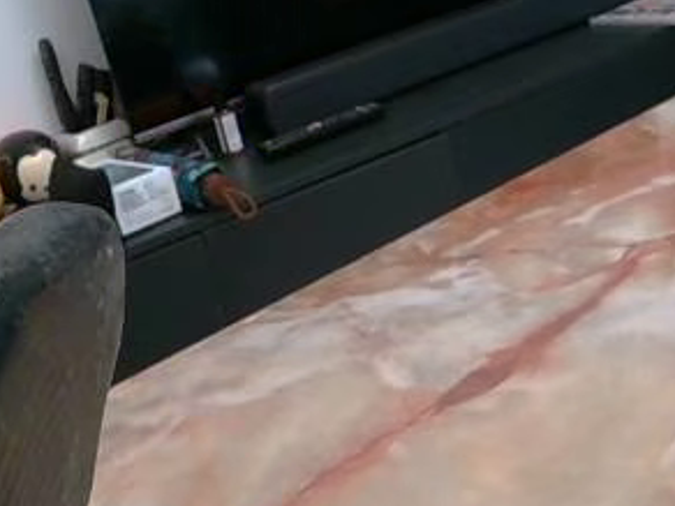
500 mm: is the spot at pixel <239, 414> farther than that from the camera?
no

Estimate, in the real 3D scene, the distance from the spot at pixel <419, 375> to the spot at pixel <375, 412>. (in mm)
28 mm

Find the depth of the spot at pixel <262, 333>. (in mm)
457 mm

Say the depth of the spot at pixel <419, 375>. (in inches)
15.1 in

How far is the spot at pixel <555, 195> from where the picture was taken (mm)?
528 mm

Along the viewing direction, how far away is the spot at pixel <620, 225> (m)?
0.469 m

